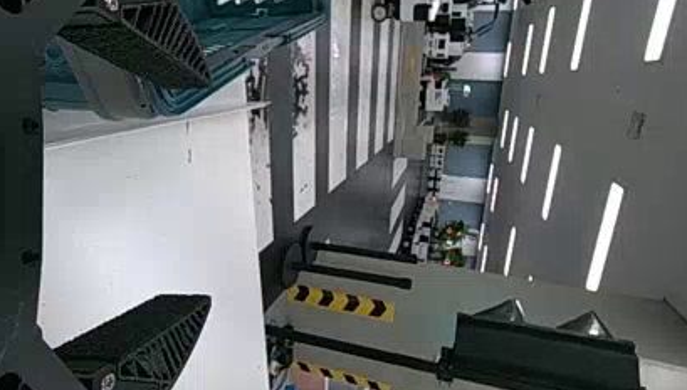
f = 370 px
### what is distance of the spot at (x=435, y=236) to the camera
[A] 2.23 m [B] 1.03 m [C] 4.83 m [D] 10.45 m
D

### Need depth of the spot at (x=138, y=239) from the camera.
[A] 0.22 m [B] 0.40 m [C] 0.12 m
B

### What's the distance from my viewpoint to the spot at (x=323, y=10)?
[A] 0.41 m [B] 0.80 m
A

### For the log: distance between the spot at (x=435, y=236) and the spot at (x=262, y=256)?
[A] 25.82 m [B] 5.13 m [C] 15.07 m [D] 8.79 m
D

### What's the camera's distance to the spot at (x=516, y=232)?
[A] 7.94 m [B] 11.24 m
A

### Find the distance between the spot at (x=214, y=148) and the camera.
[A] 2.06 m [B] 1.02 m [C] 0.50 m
C

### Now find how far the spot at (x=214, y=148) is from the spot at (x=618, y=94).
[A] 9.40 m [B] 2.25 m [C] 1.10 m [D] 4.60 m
D

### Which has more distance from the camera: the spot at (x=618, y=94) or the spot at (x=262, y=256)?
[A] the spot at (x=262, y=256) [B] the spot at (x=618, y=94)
B

